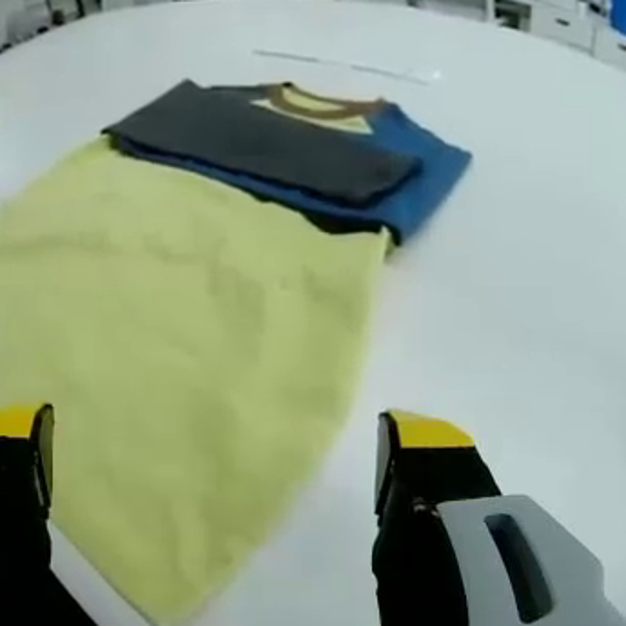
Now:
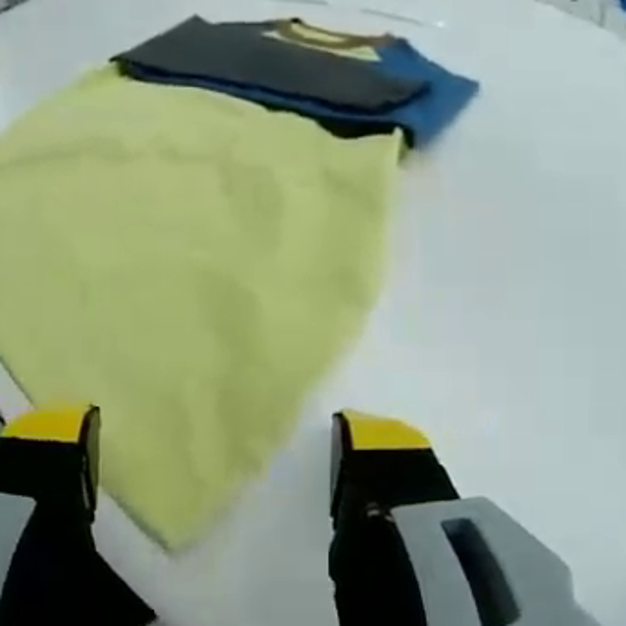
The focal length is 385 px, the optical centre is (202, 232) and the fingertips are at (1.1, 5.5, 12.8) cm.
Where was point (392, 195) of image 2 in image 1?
[376, 297]
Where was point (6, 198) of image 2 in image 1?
[0, 288]
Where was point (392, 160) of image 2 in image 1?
[378, 258]
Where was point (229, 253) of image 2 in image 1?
[213, 365]
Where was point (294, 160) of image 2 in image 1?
[280, 260]
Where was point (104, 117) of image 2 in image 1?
[95, 200]
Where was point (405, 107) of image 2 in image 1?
[393, 196]
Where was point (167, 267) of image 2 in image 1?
[155, 377]
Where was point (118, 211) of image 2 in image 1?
[108, 314]
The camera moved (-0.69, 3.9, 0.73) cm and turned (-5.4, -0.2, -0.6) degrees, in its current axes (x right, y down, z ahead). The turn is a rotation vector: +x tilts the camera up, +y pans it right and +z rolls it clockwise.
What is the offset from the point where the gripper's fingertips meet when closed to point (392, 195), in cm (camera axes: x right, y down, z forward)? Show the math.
Match in image 1: (376, 297)
Lens distortion: too large to triangulate
Depth by eye ~ 17.7 cm
Right of the camera ~ 9.6 cm
Down from the camera ~ -1.9 cm
From the fingertips = (right, down, depth) - fingertips = (9.6, -1.9, 17.7) - (1.1, 5.5, 12.8) = (8.5, -7.4, 4.9) cm
Would the fingertips close on that exact spot? no
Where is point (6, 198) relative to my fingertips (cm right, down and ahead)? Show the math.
Match in image 1: (0, 288)
Lens distortion: too large to triangulate
Depth by eye ~ 25.5 cm
Right of the camera ~ -14.3 cm
Down from the camera ~ -2.5 cm
From the fingertips = (right, down, depth) - fingertips = (-14.3, -2.5, 25.5) - (1.1, 5.5, 12.8) = (-15.4, -8.0, 12.7) cm
Would the fingertips close on that exact spot? no
